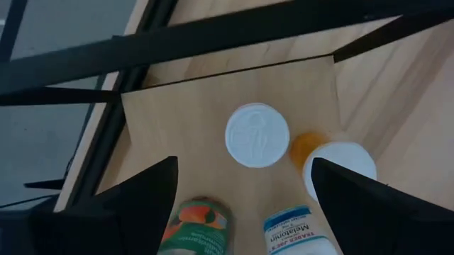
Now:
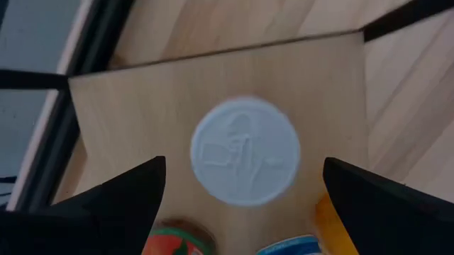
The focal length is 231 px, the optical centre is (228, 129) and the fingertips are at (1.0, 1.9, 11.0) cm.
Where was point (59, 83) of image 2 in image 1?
[109, 98]
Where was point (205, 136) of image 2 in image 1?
[233, 127]
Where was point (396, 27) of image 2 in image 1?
[359, 52]
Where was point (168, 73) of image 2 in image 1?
[194, 87]
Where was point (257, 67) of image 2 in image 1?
[259, 81]
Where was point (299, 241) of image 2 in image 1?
[296, 208]
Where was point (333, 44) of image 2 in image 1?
[312, 65]
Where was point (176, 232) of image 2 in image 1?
[204, 203]
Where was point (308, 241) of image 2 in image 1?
[302, 208]
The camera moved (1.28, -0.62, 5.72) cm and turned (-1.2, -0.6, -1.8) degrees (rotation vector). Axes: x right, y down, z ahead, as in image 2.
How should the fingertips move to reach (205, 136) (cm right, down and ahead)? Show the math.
In image 1: (233, 127)
Lens distortion: small
With the camera's turn undone = (233, 127) rotated by (1.2, 0.6, 1.8) degrees = (236, 122)
Shift in x = 236 - 205 = 31 px
Pixels from centre = 236 - 228 = 8 px
Depth = (focal length · move right - pixels from centre · move ahead) / shift = (231 · 1.28 - 8 · 5.72) / 31 = (295.68 - 45.76) / 31 = 249.92 / 31 = 8.1 cm
Right of the camera = (x - centre x) · depth / focal length = (205 - 228) · 8.1 / 231 = -0.8 cm
Down from the camera = (y - centre y) · depth / focal length = (136 - 129) · 8.1 / 231 = 0.2 cm
Offset = (right, down, depth) - fingertips = (-0.8, 0.2, 8.1) - (1.0, 1.9, 11.0) = (-1.8, -1.7, -2.9) cm
Between the fingers? no
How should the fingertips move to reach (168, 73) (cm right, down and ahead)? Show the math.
In image 1: (194, 87)
Lens distortion: small
With the camera's turn undone = (194, 87) rotated by (1.2, 0.6, 1.8) degrees = (198, 81)
Shift in x = 198 - 168 = 30 px
Pixels from centre = 198 - 228 = -30 px
Depth = (focal length · move right - pixels from centre · move ahead) / shift = (231 · 1.28 - (-30) · 5.72) / 30 = (295.68 - (-171.6)) / 30 = 467.28 / 30 = 15.6 cm
Right of the camera = (x - centre x) · depth / focal length = (168 - 228) · 15.6 / 231 = -4.1 cm
Down from the camera = (y - centre y) · depth / focal length = (73 - 129) · 15.6 / 231 = -3.8 cm
Offset = (right, down, depth) - fingertips = (-4.1, -3.8, 15.6) - (1.0, 1.9, 11.0) = (-5.1, -5.7, 4.6) cm
Between the fingers? no
